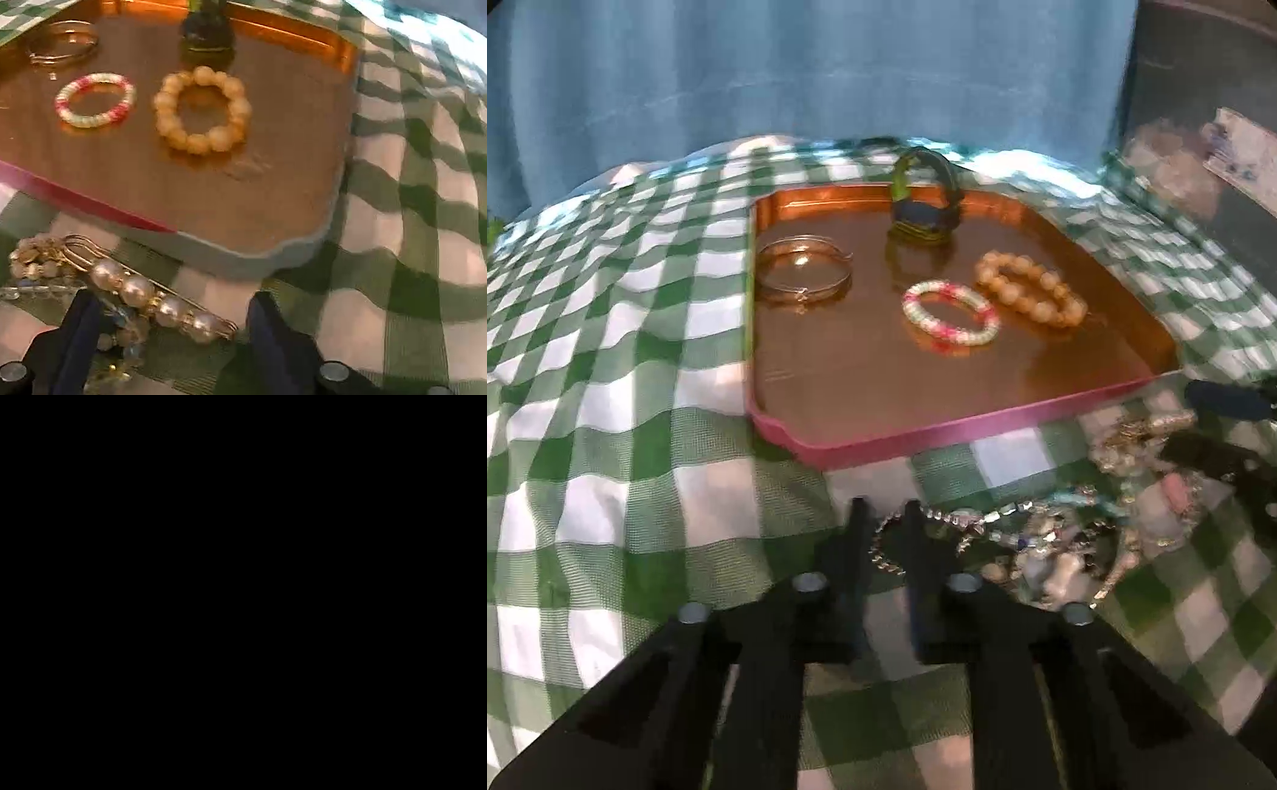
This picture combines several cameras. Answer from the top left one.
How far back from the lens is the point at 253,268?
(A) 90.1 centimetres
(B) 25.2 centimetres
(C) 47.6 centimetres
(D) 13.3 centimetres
(D) 13.3 centimetres
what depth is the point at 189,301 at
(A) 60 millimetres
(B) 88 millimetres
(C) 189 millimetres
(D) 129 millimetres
(D) 129 millimetres
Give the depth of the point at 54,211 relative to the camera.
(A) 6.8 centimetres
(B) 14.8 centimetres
(B) 14.8 centimetres
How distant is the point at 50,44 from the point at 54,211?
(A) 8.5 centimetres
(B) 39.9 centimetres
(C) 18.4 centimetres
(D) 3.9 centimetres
(C) 18.4 centimetres
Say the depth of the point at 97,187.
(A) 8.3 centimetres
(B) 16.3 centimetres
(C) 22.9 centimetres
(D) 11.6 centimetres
(B) 16.3 centimetres
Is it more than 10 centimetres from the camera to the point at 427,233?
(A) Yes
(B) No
(A) Yes
